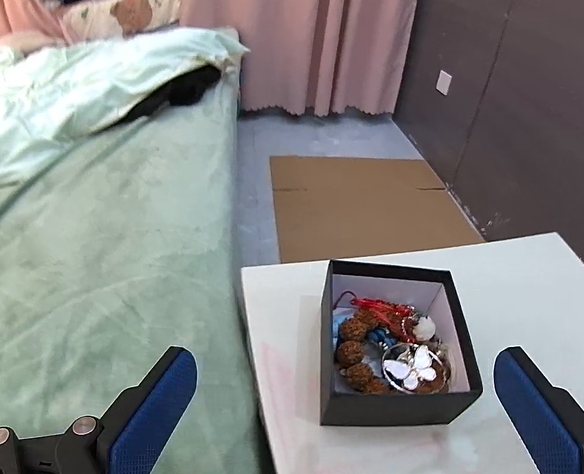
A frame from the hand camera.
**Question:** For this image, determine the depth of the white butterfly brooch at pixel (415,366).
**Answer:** The white butterfly brooch at pixel (415,366) lies at roughly 9.2 in from the camera.

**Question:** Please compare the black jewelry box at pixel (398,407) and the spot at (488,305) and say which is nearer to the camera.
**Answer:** Comparing the black jewelry box at pixel (398,407) and the spot at (488,305), the smaller distance from the camera belongs to the black jewelry box at pixel (398,407).

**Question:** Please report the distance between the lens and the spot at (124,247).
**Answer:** The z-distance from the camera to the spot at (124,247) is 13.7 in.

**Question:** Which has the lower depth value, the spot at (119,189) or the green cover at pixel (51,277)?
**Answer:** Weighing the spot at (119,189) against the green cover at pixel (51,277) for camera distance, the nearer is the green cover at pixel (51,277).

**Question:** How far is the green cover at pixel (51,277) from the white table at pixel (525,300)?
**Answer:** A string stretched from the green cover at pixel (51,277) to the white table at pixel (525,300) would measure 19.7 in.

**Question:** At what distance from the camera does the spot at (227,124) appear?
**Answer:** In this image, the depth of the spot at (227,124) is roughly 24.4 in.

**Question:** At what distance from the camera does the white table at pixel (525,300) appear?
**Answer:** The image puts the white table at pixel (525,300) at a depth of 12.5 in.

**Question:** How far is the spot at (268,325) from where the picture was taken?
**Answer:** The image puts the spot at (268,325) at a depth of 11.4 in.

